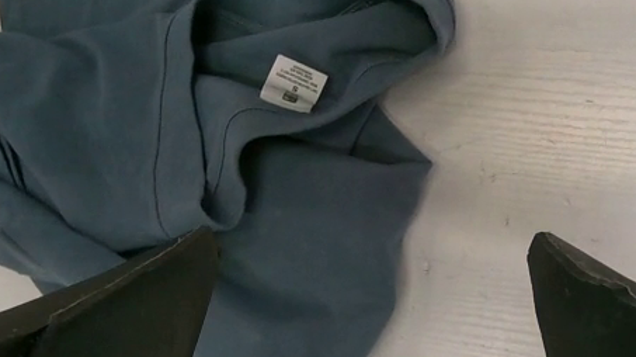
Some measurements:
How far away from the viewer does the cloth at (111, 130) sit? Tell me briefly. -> About 30.4 cm.
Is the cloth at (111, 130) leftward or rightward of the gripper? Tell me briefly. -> Left!
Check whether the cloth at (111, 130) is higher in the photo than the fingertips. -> Yes.
